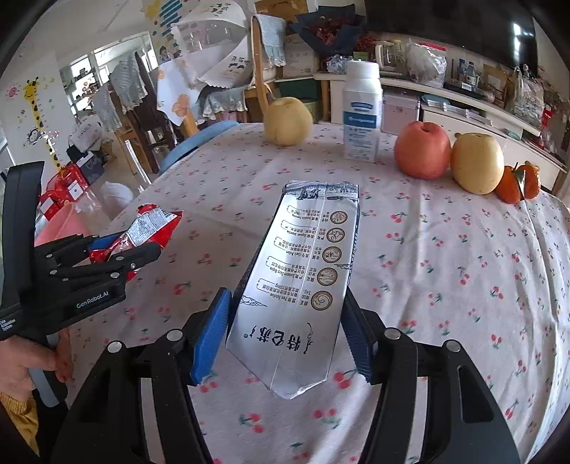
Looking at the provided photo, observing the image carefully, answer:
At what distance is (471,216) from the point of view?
180 mm

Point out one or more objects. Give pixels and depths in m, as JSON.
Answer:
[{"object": "silver packet", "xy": [303, 278], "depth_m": 0.114}]

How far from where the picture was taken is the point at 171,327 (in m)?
0.152

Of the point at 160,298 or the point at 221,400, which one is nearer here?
the point at 221,400

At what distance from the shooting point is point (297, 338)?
95 millimetres

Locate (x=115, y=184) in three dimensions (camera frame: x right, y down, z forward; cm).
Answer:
(-36.4, -11.1, 35.2)

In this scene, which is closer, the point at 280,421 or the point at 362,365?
the point at 362,365

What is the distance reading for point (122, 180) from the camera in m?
1.698

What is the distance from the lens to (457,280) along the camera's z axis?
0.458 feet

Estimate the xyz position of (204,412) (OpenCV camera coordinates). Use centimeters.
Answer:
(-5.5, 11.8, 10.5)

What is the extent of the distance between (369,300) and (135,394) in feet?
0.497

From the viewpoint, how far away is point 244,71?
41.31 inches

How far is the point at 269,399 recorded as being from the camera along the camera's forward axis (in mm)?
110

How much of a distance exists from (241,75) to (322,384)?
1.487 m

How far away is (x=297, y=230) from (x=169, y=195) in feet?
0.820

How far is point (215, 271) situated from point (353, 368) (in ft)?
0.451

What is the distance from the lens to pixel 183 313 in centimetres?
16.1

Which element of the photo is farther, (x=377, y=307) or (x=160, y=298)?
(x=160, y=298)
